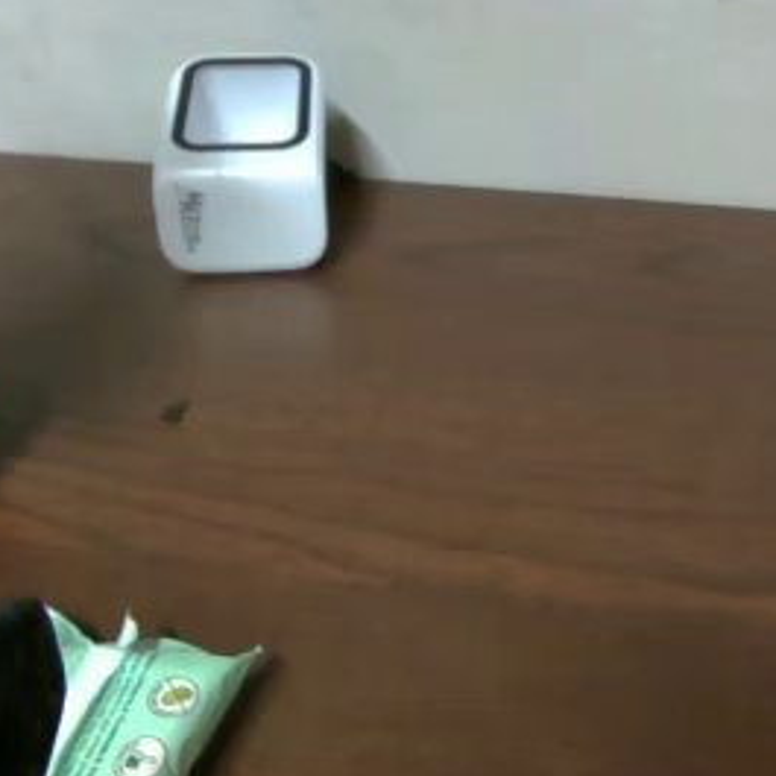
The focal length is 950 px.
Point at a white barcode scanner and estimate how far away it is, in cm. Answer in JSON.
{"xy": [244, 165], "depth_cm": 48.5}
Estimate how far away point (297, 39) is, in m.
0.596
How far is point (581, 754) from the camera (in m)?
0.272
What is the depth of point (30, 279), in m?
0.505
